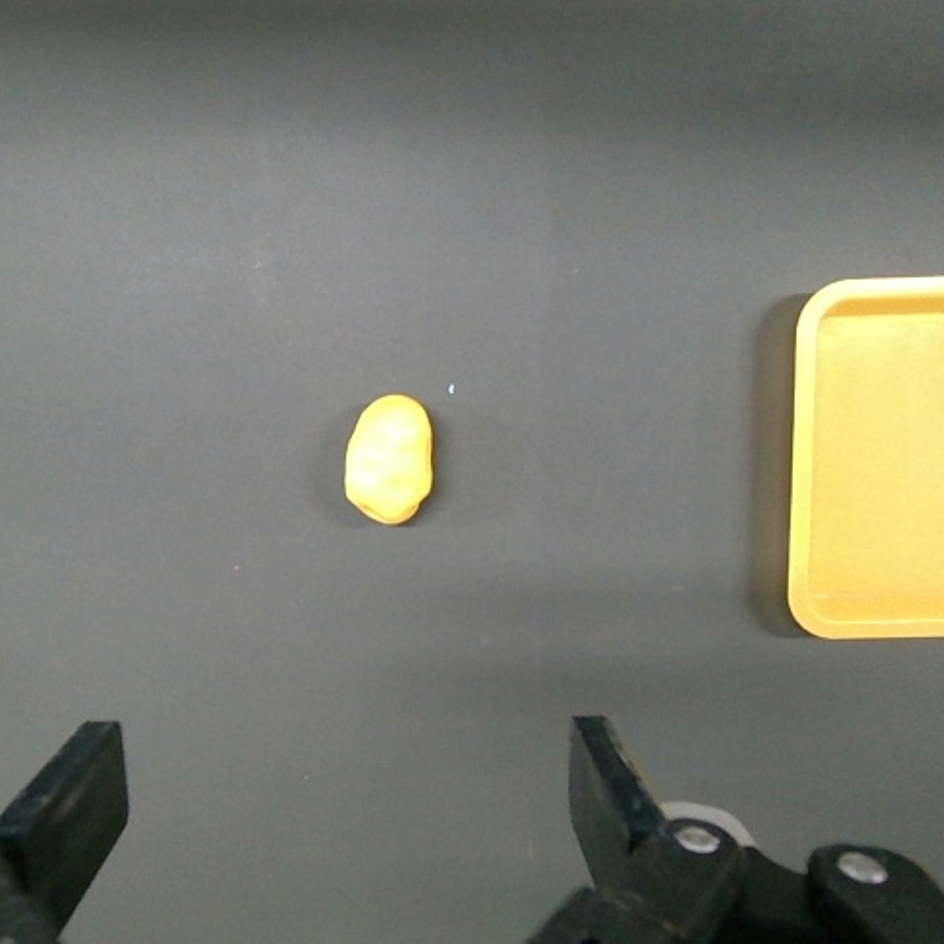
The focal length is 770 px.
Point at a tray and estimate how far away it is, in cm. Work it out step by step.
Position in the image: (905, 516)
Opposite edges: (904, 278), (904, 636)
Span in pixels = 636 - 278 = 358 px
Physical span ~ 26.3 cm
Distance = focal length * physical span / span in pixels = 770 * 26.3 / 358 = 56.6 cm
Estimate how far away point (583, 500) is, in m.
0.588
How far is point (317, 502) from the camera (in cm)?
59.5
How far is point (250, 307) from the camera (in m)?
0.577
